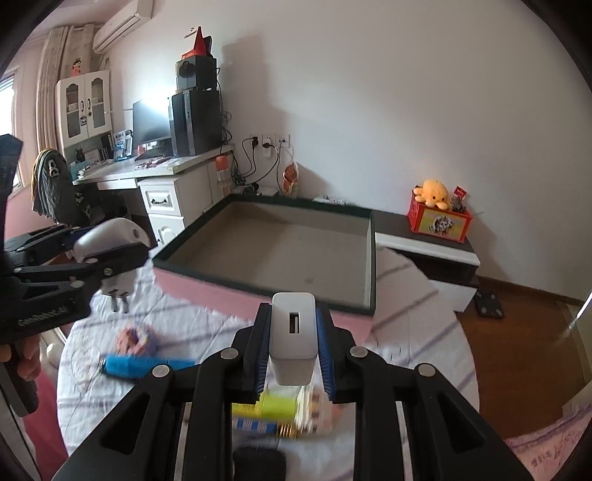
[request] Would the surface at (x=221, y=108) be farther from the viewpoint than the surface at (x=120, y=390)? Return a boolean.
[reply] True
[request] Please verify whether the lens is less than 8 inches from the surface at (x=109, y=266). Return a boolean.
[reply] True
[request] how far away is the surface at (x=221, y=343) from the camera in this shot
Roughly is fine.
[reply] Around 9 inches.
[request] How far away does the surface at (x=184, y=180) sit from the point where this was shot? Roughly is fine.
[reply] Around 38 inches.
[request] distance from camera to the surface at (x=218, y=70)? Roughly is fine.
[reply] Around 39 inches.
